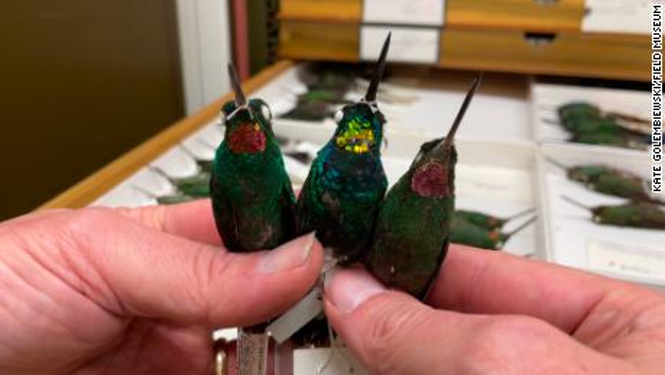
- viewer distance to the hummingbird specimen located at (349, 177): 8.4 inches.
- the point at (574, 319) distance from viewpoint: 9.2 inches.
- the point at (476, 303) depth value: 9.7 inches.
